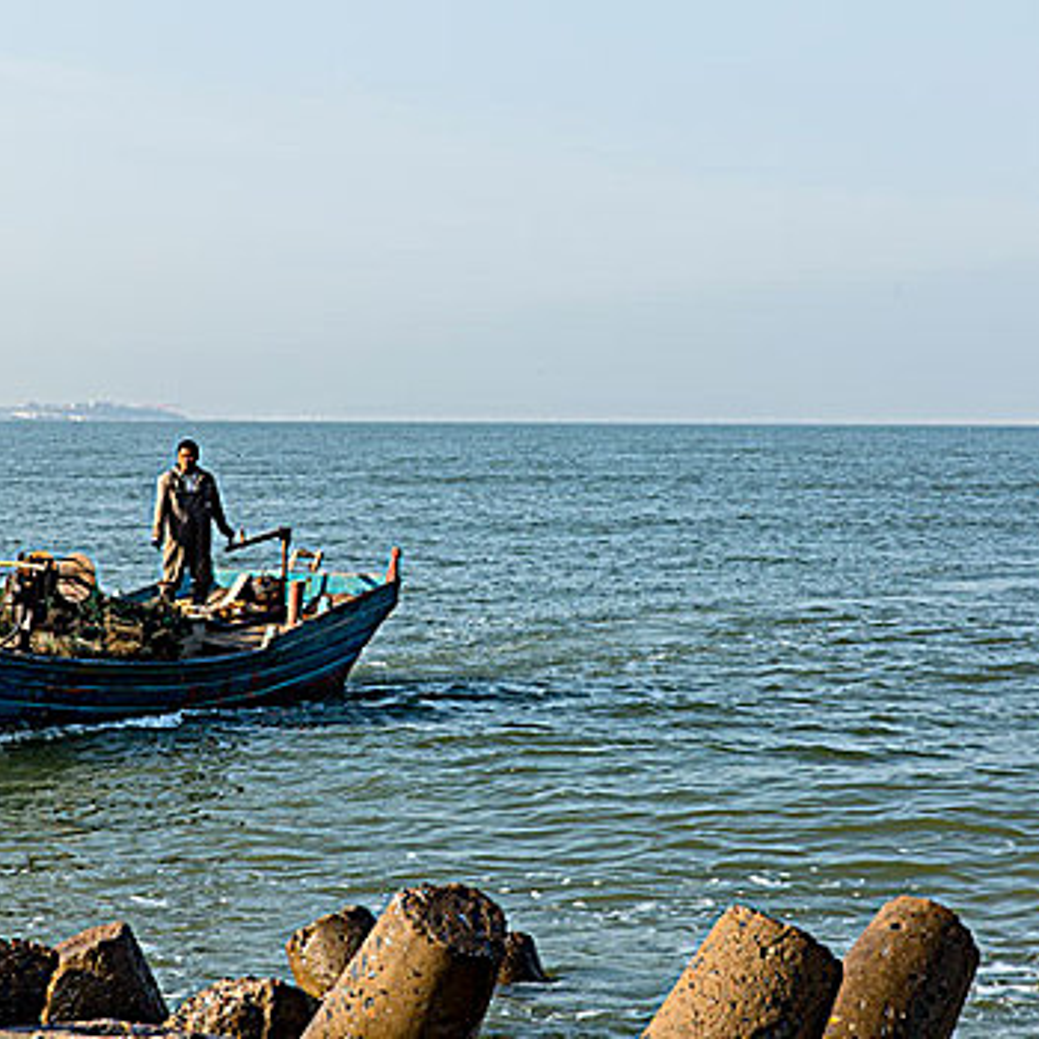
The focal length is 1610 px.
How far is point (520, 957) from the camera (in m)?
8.969
